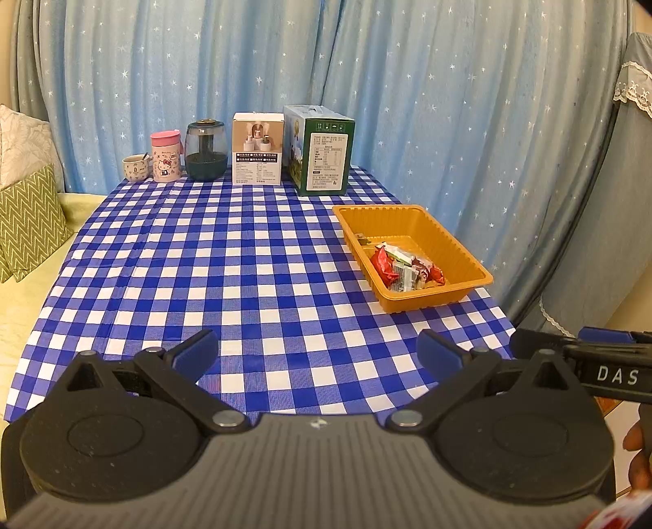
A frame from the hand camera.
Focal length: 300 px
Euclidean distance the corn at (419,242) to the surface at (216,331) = Not found
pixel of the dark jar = (205,150)
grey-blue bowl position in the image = Grey-blue bowl not found
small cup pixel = (136,167)
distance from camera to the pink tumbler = 75.2 cm
